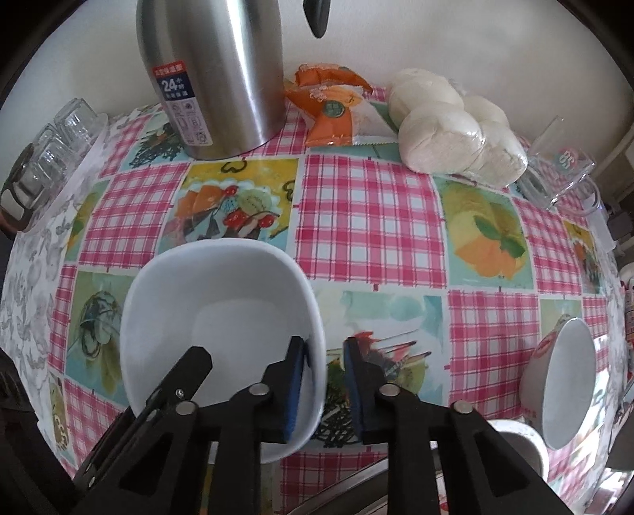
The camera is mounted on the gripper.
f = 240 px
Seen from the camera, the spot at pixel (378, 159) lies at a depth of 21.2 cm.
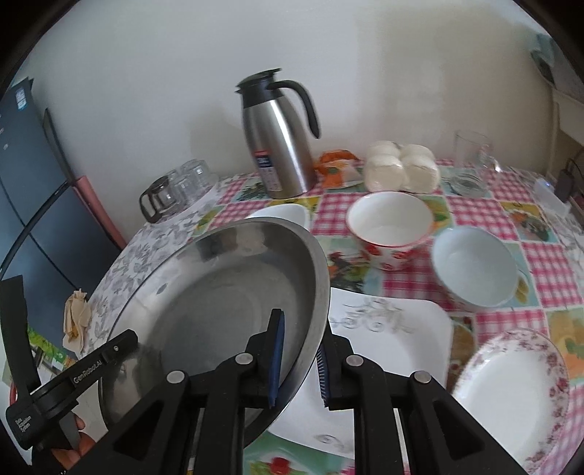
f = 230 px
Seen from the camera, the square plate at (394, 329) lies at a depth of 21.6 cm.
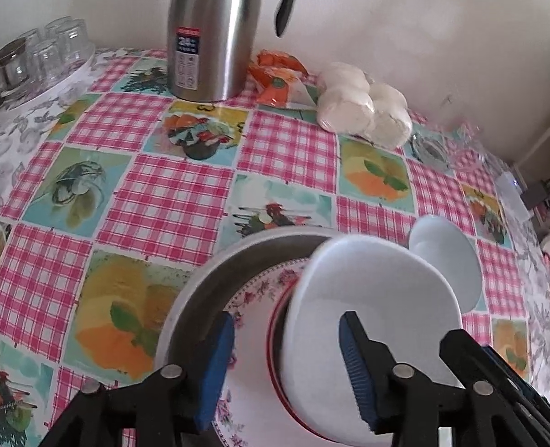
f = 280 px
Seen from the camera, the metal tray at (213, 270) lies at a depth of 18.6 cm.
